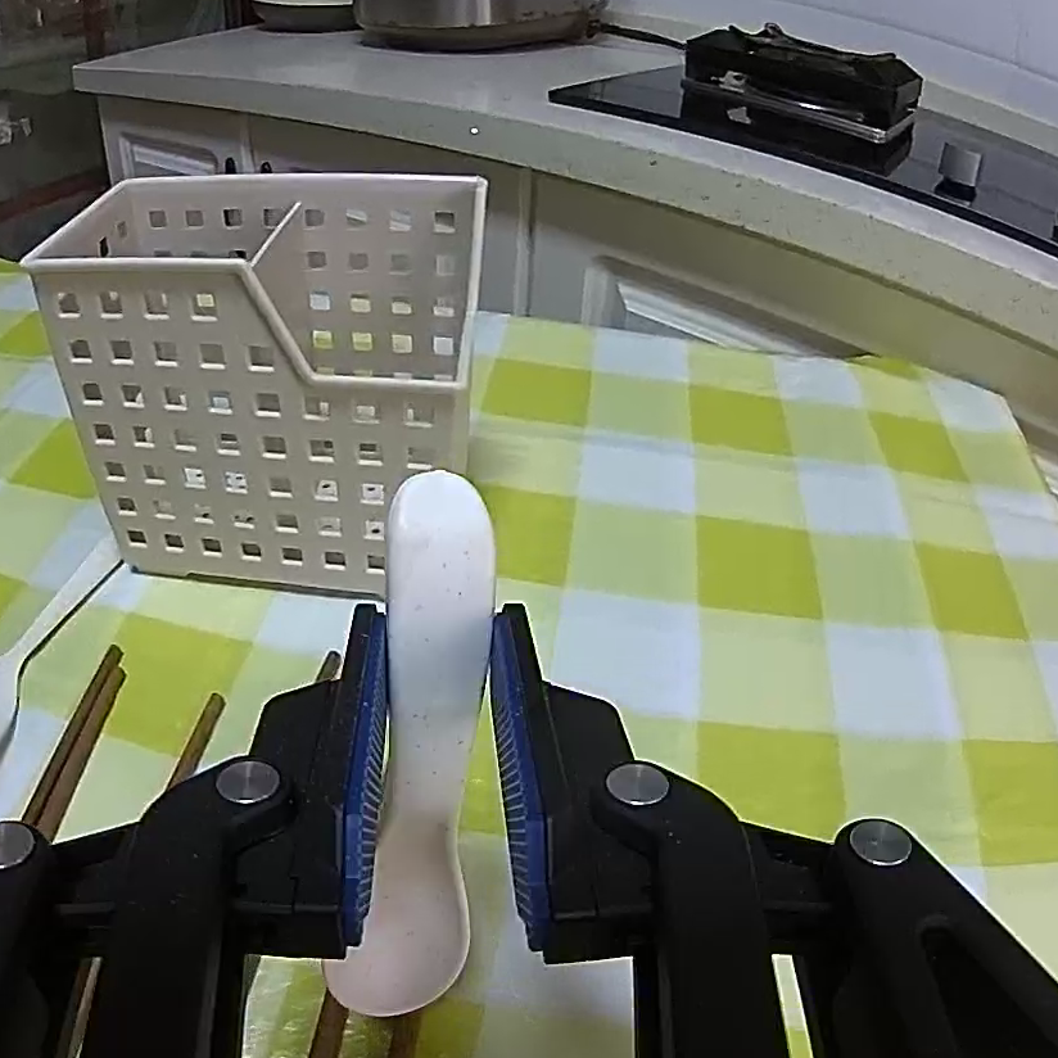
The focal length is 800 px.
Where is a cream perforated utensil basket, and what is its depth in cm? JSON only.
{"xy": [265, 347], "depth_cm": 24.7}
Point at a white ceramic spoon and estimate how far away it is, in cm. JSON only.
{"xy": [435, 601], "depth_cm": 11.8}
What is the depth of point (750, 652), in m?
0.290
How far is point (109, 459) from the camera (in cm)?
28.4
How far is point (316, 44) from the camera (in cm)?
95.2
